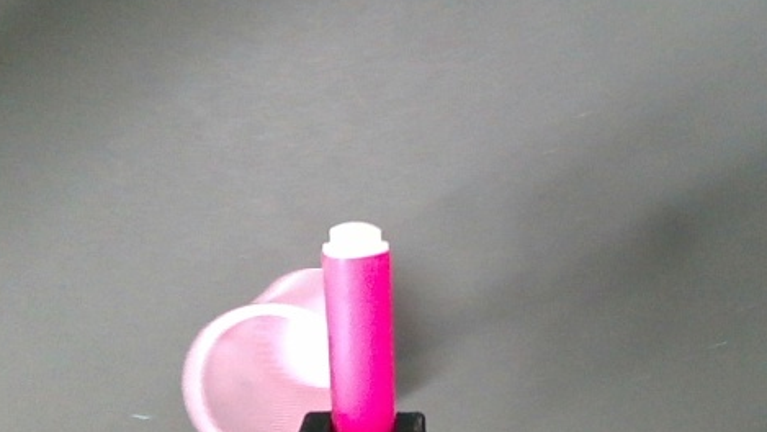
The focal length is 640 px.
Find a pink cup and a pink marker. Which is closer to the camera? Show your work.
Pink cup: at (257, 377), depth ≈ 37.7 cm
Pink marker: at (358, 300), depth ≈ 14.4 cm
Depths: 14.4 < 37.7
Closer: pink marker
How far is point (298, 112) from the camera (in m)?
0.377
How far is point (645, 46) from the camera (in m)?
0.352
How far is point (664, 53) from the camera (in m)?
0.351
